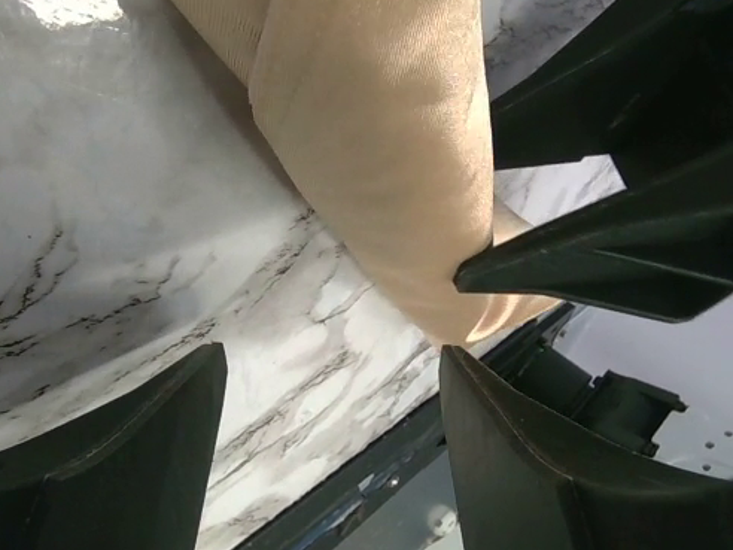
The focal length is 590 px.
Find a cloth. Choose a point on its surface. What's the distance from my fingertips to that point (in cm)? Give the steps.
Where the fingertips would meet: at (330, 356), depth ≈ 14.9 cm
Cloth: at (346, 21), depth ≈ 9.7 cm
Forward = object depth - fingertip depth = 9.7 - 14.9 = -5.2 cm
Right of the fingertips ≈ 0.5 cm
Down from the fingertips ≈ -6.2 cm
Total distance = √(forward² + right² + down²) = √((-5.2)² + 0.5² + (-6.2)²) = 8.1 cm
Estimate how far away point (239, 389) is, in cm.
20.1
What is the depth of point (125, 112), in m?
0.107
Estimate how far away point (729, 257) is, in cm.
16.8
